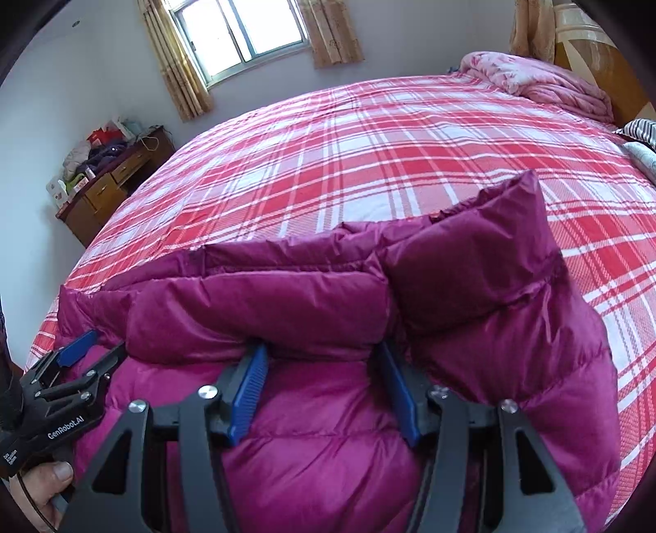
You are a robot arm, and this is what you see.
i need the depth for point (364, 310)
103 mm.

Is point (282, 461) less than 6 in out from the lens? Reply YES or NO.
YES.

